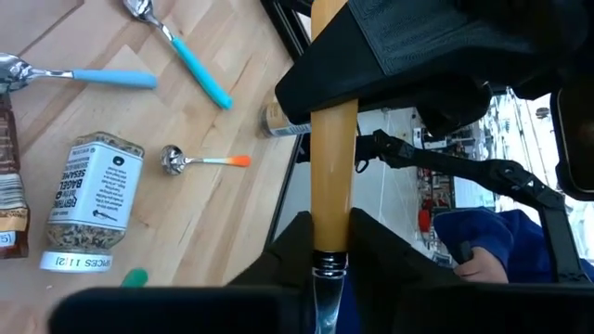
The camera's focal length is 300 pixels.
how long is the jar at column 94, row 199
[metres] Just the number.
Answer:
0.106
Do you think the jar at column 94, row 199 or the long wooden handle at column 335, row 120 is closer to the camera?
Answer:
long wooden handle
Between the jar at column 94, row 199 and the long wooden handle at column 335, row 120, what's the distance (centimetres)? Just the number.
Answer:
21.2
